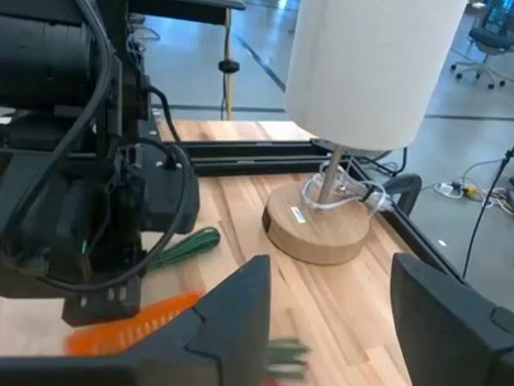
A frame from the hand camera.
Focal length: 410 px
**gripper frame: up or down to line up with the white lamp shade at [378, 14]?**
up

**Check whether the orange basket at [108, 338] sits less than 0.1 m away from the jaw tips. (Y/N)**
N

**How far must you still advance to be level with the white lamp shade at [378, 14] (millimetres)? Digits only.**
288

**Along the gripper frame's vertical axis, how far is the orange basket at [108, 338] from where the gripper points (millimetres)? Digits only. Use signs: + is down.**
161

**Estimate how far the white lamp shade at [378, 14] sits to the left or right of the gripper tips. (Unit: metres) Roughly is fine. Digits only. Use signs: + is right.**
0.06

